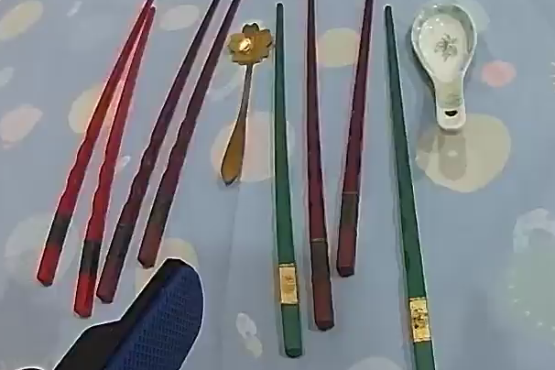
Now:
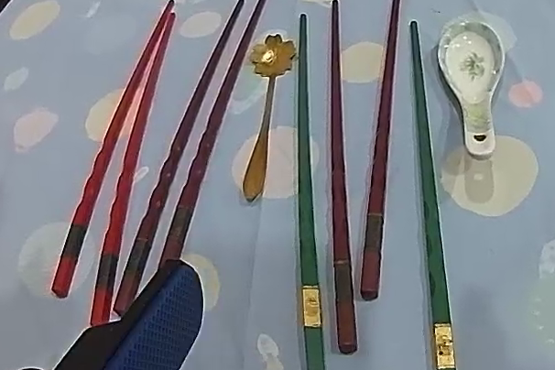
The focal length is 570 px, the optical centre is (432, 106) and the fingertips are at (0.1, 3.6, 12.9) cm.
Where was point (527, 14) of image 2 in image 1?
out of view
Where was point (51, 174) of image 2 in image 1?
[35, 167]
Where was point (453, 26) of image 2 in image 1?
[426, 8]
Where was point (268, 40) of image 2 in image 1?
[246, 29]
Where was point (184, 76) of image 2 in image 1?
[164, 67]
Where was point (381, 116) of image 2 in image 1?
[356, 98]
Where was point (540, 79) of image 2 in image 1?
[513, 58]
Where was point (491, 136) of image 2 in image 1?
[462, 112]
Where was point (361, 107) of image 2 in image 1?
[336, 90]
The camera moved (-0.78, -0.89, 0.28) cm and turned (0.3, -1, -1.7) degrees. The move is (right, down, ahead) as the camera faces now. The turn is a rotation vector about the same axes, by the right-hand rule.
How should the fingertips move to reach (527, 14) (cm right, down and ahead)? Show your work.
Match in image 1: out of view, so can't triangulate
Depth ~ 36.0 cm
Right of the camera ~ 6.1 cm
Down from the camera ~ -6.0 cm
Offset = (right, down, depth) - fingertips = (6.1, -6.0, 36.0) - (0.1, 3.6, 12.9) = (6.0, -9.6, 23.1) cm
Between the fingers? no
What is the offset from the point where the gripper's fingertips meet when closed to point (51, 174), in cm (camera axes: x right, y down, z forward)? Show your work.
Match in image 1: (35, 167)
Lens distortion: too large to triangulate
Depth ~ 27.4 cm
Right of the camera ~ -22.0 cm
Down from the camera ~ 3.9 cm
Offset = (right, down, depth) - fingertips = (-22.0, 3.9, 27.4) - (0.1, 3.6, 12.9) = (-22.1, 0.3, 14.5) cm
Between the fingers? no
